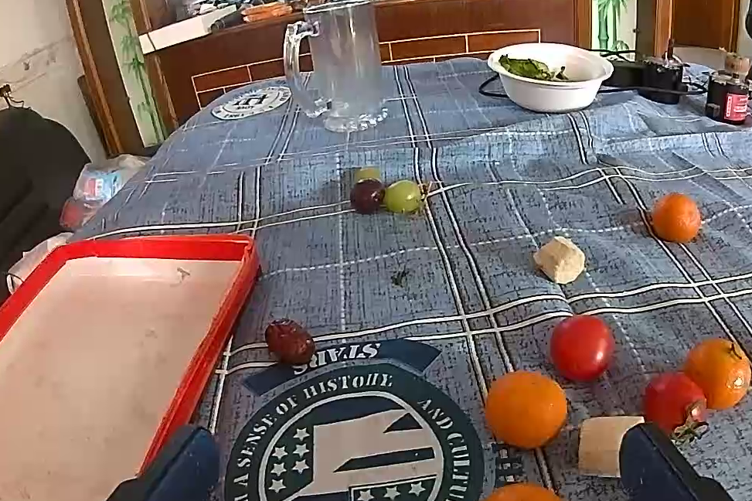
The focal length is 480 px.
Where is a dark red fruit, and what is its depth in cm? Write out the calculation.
Pixel: (289, 342)
Edge pixels: (269, 324), (309, 359)
Span in the image = √((309 − 269)² + (359 − 324)²) = 53 px
Physical span ≈ 2.9 cm
Depth = focal length × physical span ÷ span in the image = 480 × 2.9 ÷ 53 = 26.3 cm
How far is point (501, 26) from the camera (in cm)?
108.9
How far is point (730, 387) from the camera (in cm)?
18.2
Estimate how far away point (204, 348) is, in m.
0.22
